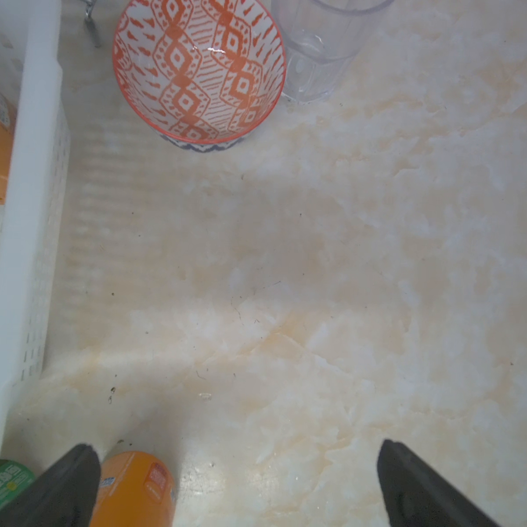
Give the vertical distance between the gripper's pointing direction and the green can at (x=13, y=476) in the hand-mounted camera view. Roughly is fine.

11 centimeters down

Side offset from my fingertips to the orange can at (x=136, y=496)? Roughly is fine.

6 centimeters left

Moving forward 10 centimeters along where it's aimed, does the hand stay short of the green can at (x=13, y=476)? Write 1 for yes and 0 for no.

0

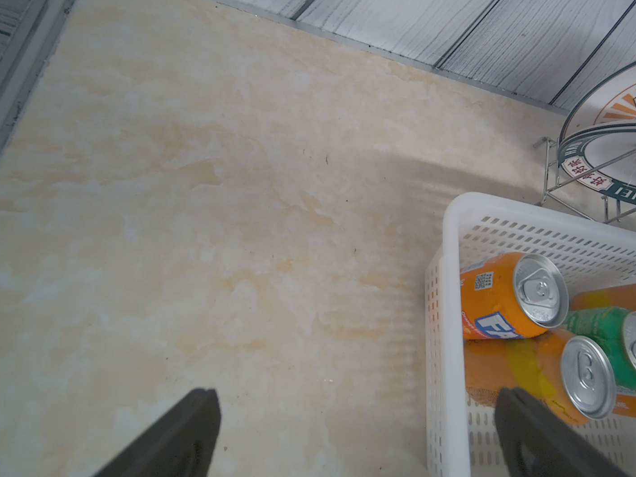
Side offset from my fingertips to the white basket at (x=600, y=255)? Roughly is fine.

28 centimeters right

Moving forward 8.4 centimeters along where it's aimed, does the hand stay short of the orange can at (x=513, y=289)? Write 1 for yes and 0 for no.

1

